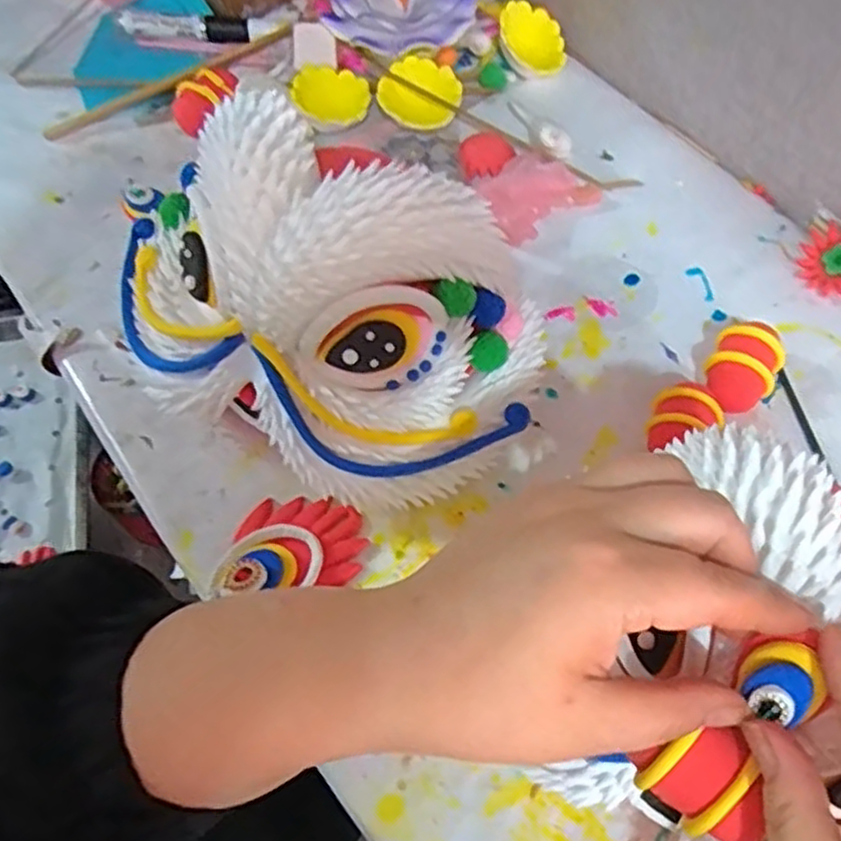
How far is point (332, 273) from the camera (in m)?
0.298
